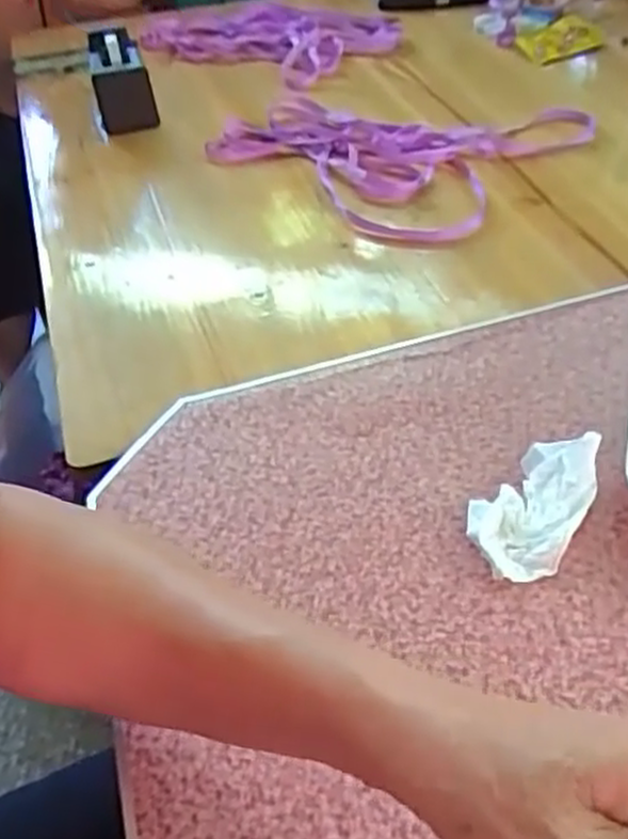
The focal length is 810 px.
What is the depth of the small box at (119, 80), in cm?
94.7
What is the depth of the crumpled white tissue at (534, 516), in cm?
46.9
